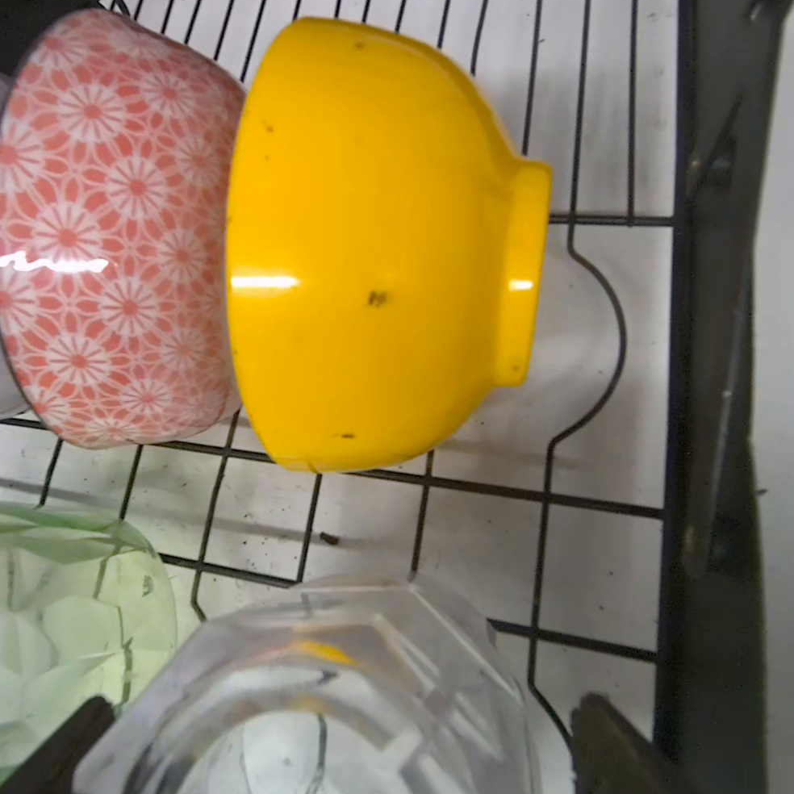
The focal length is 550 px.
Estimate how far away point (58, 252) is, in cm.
11.7
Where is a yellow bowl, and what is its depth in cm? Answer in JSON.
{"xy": [388, 206], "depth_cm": 10.4}
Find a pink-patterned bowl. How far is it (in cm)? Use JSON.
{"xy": [109, 176], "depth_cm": 11.7}
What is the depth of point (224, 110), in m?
0.14
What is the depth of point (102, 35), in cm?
12.8
